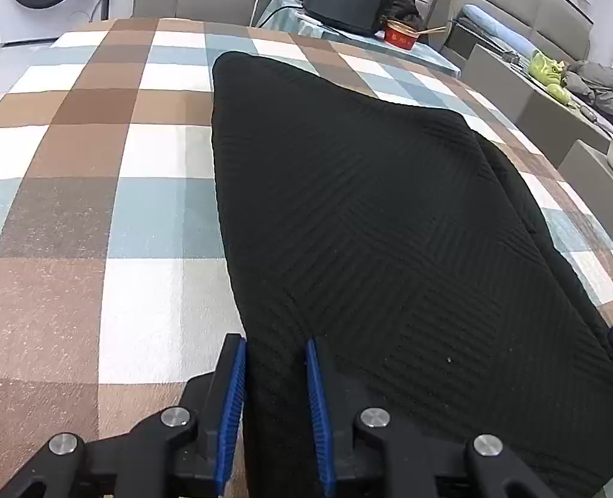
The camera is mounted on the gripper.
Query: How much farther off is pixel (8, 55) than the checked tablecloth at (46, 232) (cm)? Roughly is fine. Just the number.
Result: 118
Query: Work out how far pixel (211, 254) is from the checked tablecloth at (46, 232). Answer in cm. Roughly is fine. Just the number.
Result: 10
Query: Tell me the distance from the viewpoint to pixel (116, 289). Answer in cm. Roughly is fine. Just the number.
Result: 17
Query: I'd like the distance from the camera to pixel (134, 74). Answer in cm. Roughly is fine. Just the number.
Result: 34
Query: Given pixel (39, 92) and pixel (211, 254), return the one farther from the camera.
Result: pixel (39, 92)
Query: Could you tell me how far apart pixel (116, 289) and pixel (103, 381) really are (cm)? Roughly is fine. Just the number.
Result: 5
